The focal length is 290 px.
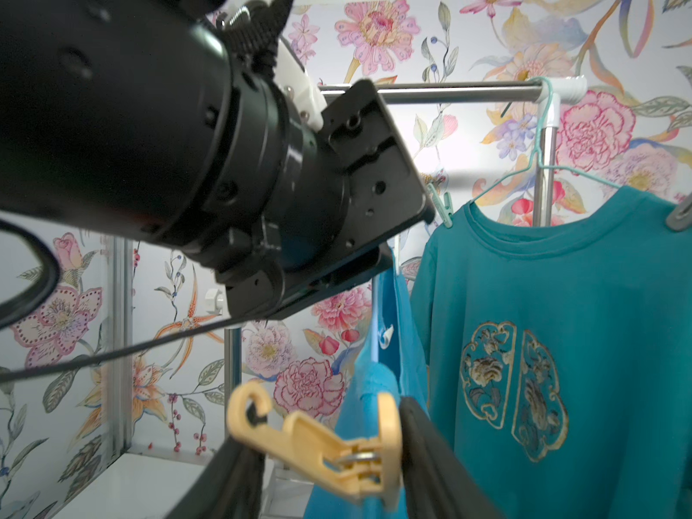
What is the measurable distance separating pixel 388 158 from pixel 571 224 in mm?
305

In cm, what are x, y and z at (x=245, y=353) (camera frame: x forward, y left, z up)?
(65.8, 23.0, -19.8)

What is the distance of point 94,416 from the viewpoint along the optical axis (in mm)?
625

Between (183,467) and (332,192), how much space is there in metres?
0.756

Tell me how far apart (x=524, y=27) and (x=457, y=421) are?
2.229 ft

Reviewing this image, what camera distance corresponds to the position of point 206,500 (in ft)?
0.199

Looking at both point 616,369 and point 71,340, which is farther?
point 71,340

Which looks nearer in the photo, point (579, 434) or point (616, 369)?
point (616, 369)

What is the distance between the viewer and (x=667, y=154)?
56.2 cm

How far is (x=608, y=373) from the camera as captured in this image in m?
0.278

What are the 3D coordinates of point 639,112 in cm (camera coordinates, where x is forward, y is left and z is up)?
(56.1, -54.7, 25.7)

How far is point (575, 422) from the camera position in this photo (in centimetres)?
30.0

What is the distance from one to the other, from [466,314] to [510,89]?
284 mm

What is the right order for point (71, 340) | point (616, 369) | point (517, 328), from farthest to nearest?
point (71, 340) → point (517, 328) → point (616, 369)

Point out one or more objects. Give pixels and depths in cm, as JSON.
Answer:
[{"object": "yellow clothespin", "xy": [331, 449], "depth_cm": 8.9}]

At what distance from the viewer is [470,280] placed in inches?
17.46

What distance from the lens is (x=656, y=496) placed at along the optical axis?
0.776 feet

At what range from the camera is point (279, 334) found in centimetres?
65.0
